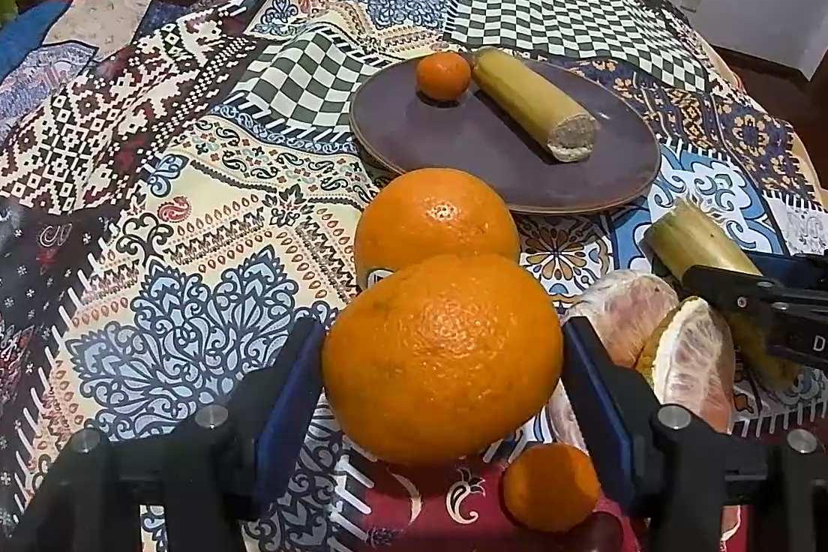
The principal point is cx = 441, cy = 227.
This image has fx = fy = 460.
Q1. Along the camera axes (x right, y up, z backward), how far is the small tangerine from the camera in each direction? Give signed values in centimeters.
A1. (3.4, -9.0, -12.7)

Q2. If the camera's axes are x right, y up, z backward, what are the coordinates of the small mandarin relative to the camera, in centimeters?
A2. (-0.2, 8.8, -29.8)

